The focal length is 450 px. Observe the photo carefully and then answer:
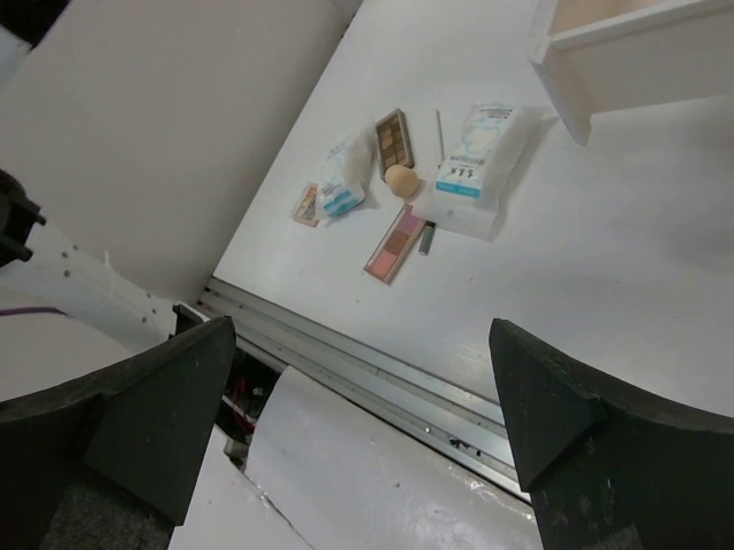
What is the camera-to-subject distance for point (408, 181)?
592 millimetres

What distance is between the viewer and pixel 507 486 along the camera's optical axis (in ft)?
1.242

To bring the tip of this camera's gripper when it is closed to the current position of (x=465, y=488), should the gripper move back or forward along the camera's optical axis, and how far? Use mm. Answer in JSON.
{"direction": "forward", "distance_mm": 242}

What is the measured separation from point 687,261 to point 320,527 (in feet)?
1.411

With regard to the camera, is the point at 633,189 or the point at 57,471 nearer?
the point at 57,471

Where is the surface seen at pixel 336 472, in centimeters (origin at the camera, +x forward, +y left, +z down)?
(48.1, 4.3, 21.6)

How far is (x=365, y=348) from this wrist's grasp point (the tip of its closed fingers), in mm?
405

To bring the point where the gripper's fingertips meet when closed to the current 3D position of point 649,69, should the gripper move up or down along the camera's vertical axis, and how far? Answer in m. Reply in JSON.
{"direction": "up", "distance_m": 0.129}

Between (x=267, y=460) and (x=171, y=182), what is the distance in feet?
1.803

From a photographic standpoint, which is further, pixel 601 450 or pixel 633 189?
pixel 633 189

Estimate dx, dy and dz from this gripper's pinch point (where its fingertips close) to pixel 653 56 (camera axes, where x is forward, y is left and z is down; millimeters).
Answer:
(85, -151, -132)

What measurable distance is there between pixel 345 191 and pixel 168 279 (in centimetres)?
43.4

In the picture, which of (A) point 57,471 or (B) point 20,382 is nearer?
(A) point 57,471

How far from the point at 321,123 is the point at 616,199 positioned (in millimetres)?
586

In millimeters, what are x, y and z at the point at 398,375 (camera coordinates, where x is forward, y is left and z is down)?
(499, -24, 115)

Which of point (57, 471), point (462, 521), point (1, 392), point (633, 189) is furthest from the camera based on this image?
point (1, 392)

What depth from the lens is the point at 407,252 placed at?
0.564 m

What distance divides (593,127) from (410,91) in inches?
13.00

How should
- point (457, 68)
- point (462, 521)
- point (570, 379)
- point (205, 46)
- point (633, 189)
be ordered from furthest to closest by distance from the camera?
point (205, 46)
point (457, 68)
point (633, 189)
point (462, 521)
point (570, 379)

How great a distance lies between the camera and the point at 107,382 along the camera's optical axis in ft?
0.292

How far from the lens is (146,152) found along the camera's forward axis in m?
0.801

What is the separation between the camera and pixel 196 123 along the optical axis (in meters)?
0.851

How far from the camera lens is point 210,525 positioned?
572mm

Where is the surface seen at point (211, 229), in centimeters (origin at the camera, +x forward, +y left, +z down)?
(90.0, 33.1, -8.4)

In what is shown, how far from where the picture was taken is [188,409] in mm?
115

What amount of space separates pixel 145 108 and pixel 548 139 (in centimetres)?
68.1

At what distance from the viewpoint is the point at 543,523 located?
10.2 cm
